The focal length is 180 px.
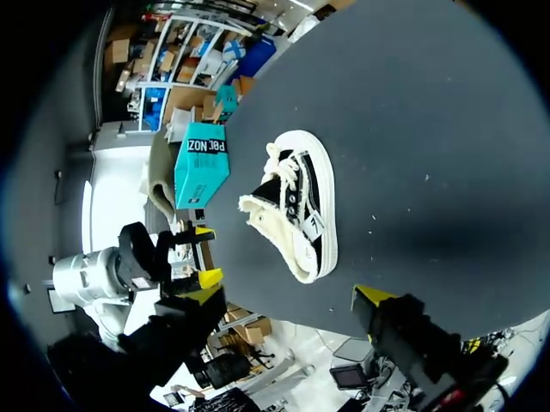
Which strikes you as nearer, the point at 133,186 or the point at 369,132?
the point at 369,132

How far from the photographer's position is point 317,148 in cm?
27.6

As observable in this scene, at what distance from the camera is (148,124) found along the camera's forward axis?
2.398m

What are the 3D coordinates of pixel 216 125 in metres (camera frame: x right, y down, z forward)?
(-0.268, -0.355, 0.580)

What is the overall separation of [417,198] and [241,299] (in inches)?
24.71

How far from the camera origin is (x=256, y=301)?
51.8 cm

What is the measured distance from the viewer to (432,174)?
0.165 meters

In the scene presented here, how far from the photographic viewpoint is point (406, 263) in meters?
0.201

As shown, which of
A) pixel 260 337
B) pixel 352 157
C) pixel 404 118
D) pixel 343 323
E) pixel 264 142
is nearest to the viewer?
pixel 404 118

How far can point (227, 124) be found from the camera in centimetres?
58.5

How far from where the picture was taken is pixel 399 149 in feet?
0.638

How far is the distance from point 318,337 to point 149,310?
273.0 centimetres

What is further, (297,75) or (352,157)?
(297,75)

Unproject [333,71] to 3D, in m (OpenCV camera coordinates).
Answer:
(0.086, -0.276, 0.245)

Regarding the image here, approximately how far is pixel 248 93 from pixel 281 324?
6.563ft

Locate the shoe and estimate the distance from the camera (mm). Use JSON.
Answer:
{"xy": [300, 215], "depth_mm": 246}

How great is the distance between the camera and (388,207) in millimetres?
218

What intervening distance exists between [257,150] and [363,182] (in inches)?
11.77
